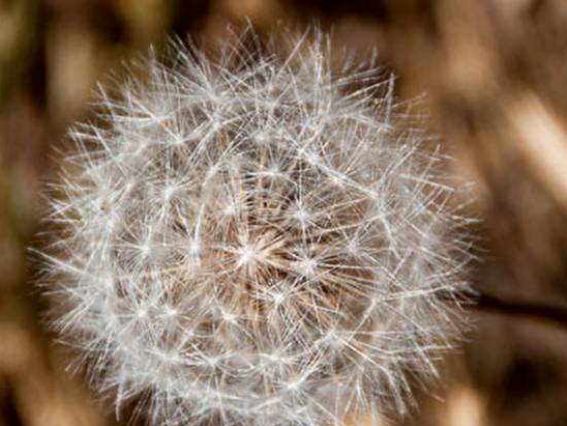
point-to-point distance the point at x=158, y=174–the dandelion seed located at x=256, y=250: 0.5 in
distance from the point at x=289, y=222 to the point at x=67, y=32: 2.4 in
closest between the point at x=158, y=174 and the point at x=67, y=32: the point at x=158, y=174
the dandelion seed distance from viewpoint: 4.7 in
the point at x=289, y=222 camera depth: 4.8 in
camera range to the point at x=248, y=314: 4.8 in
